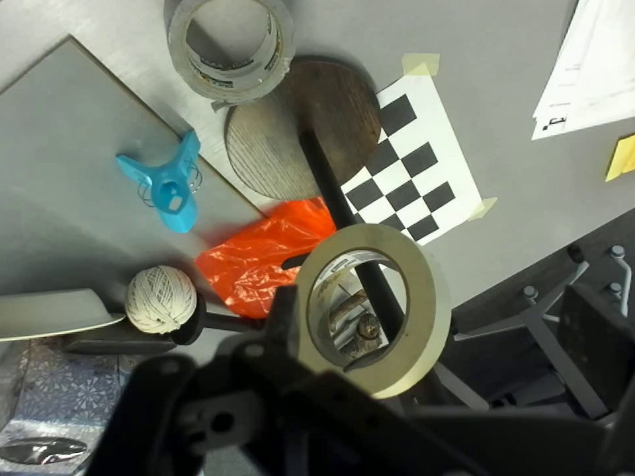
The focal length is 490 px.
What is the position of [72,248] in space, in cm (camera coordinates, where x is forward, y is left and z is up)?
(55.5, 27.5, -1.2)

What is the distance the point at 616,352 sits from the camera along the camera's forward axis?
0.124 metres

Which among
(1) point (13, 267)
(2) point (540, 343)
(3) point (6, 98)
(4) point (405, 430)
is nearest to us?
(4) point (405, 430)

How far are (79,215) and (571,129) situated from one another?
627mm

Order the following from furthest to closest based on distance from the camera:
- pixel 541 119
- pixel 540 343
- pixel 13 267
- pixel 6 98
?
pixel 540 343 → pixel 541 119 → pixel 13 267 → pixel 6 98

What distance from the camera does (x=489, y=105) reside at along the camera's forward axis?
582mm

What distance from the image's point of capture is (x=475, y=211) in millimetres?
717

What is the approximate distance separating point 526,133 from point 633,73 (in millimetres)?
151

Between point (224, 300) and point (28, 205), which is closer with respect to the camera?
point (28, 205)

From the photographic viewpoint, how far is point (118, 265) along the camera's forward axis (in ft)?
1.941

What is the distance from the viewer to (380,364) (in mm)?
283

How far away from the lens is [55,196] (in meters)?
0.502

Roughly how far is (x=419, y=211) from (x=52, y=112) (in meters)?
0.457

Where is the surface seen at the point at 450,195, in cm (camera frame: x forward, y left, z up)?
(67.7, -18.8, 6.0)

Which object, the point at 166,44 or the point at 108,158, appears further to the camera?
the point at 108,158

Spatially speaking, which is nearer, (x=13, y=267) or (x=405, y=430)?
(x=405, y=430)

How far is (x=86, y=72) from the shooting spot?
1.397ft

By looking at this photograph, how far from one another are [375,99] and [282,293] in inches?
16.17

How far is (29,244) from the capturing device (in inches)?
21.15

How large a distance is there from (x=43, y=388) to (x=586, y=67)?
2.460ft

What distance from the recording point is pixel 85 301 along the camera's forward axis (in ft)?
1.772

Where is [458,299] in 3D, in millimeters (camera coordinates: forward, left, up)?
(895, -263, -114)

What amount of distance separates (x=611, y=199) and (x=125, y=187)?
2.468 ft
